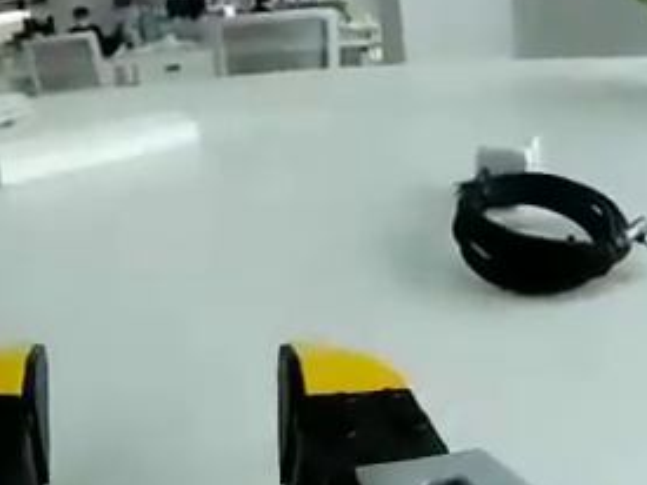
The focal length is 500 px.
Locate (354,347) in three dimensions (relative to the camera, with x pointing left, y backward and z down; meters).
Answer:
(-0.013, -0.190, 0.040)

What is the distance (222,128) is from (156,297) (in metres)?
0.395

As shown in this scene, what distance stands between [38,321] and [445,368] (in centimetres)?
17.0

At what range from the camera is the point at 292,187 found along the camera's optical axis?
0.378 meters

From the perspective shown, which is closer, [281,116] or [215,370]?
[215,370]

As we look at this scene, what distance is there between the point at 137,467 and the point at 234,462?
0.028 m

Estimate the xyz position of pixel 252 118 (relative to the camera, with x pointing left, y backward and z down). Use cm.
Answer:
(9.0, -63.5, -16.0)

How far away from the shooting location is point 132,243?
281 millimetres

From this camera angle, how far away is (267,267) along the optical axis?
0.850 feet

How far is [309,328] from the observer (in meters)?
0.204

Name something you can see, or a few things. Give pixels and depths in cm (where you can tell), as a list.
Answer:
- power strip [95, 144]: 42.3 cm
- coiled black cable [549, 229]

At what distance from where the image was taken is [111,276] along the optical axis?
244 millimetres

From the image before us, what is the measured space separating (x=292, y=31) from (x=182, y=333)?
156.8cm

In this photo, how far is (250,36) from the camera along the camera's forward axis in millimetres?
1573

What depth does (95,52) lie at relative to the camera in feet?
6.694

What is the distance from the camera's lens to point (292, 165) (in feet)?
1.399

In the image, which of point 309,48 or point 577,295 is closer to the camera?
point 577,295
